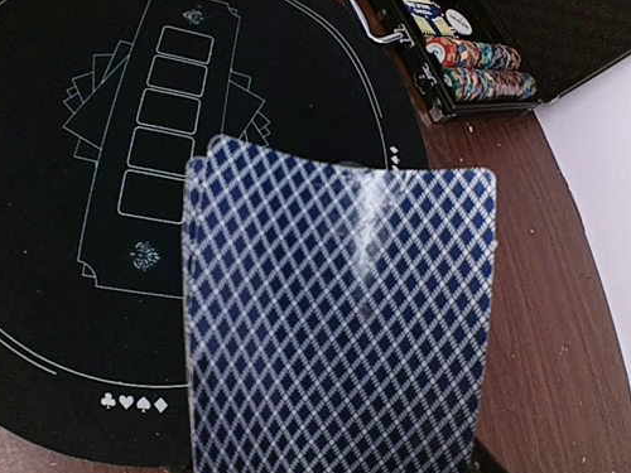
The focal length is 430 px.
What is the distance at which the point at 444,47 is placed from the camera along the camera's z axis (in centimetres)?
42.7

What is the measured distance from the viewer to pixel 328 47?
39.3 centimetres

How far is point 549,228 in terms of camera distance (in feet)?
1.543

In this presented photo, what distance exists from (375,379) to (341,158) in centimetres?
29.6

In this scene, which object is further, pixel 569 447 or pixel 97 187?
pixel 569 447

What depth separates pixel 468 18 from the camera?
0.537 m

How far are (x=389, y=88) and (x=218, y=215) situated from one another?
1.237 feet

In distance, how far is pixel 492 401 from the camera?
13.69 inches

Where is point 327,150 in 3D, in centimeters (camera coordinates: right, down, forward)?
(1.0, -7.1, 35.0)

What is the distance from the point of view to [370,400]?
0.072 metres

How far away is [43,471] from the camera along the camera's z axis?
191 mm

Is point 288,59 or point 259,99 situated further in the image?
point 288,59

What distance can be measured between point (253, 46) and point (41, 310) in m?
0.276

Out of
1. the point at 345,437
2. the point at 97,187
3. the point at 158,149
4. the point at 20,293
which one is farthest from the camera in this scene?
the point at 158,149

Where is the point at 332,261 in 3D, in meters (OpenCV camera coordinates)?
(0.003, 0.004, 0.074)

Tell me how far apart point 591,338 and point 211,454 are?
1.744 feet

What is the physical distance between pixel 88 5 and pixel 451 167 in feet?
1.240

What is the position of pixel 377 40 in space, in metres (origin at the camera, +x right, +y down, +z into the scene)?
(0.065, -0.207, 0.419)

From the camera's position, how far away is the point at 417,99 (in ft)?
1.408

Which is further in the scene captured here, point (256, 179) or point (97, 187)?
point (97, 187)

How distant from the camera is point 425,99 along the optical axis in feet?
1.408

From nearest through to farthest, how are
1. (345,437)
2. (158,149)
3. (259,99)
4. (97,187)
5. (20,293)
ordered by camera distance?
(345,437) → (20,293) → (97,187) → (158,149) → (259,99)

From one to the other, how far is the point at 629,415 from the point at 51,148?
70.9 centimetres
